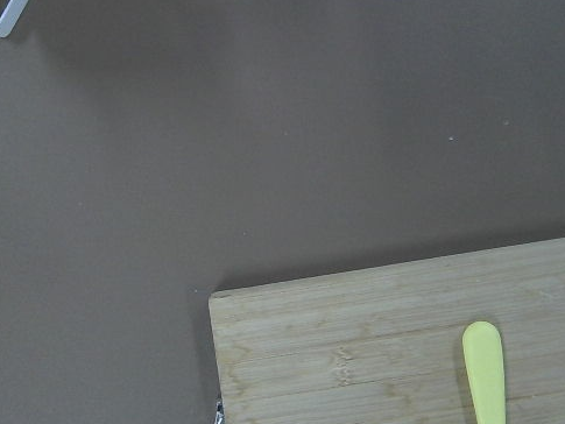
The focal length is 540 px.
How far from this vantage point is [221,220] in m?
0.333

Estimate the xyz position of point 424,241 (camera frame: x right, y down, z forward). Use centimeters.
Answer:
(8.8, 1.8, 33.6)

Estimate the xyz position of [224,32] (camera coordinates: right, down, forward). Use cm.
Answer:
(-3.6, -11.2, 33.6)

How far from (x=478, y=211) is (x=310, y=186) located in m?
0.105

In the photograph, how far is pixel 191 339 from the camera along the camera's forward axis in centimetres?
33.1

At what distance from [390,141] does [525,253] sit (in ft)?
0.339

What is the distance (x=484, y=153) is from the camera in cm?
33.9

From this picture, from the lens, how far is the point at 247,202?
1.096 ft

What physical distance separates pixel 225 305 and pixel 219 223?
5.1cm

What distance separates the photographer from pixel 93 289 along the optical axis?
1.083 ft

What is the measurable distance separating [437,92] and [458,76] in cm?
1.7

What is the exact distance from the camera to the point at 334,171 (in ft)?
1.103

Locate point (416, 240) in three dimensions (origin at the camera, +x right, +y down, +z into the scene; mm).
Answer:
(83, 18, 336)

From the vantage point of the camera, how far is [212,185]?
334 millimetres

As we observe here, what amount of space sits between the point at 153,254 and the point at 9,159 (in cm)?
10.6

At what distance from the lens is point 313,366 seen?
31.5cm

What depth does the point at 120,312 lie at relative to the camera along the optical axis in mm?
330

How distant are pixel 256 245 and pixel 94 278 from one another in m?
0.101
